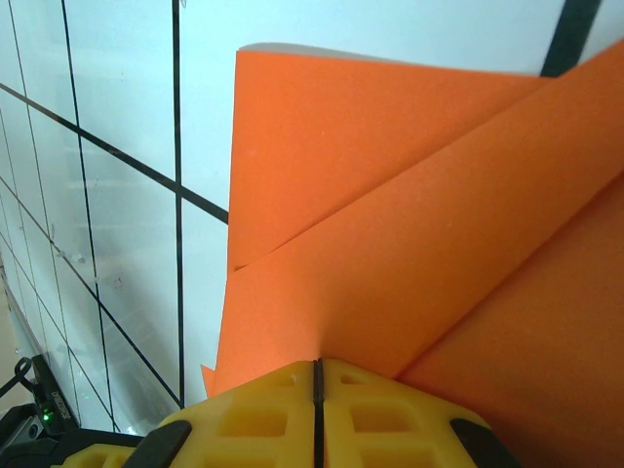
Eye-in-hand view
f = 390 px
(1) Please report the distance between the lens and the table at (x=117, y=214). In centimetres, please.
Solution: Approximately 17.4 centimetres.
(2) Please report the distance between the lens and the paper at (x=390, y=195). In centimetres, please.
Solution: Approximately 7.0 centimetres.
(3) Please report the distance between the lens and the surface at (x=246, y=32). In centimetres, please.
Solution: Approximately 8.9 centimetres.
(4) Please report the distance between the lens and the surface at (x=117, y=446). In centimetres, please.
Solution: Approximately 16.9 centimetres.
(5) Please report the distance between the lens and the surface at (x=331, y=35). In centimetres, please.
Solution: Approximately 7.2 centimetres.
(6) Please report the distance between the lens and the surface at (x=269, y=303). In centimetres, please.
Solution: Approximately 10.3 centimetres.
